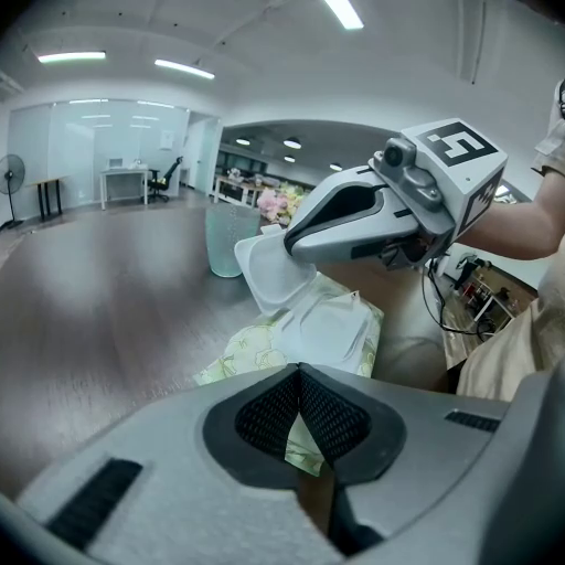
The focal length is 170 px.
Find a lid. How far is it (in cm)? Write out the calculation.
Pixel: (278, 281)
Opposite edges: (262, 237), (295, 304)
Size in the image = sqrt((295 - 262)**2 + (304 - 237)**2) = 75 px
Real size ~ 6.3 cm
Depth = focal length * real size / size in the image = 170 * 6.3 / 75 = 14.3 cm
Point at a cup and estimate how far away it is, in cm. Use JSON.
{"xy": [228, 224], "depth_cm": 20.0}
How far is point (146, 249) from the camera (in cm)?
24.0
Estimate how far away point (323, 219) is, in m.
0.141
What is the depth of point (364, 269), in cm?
46.4
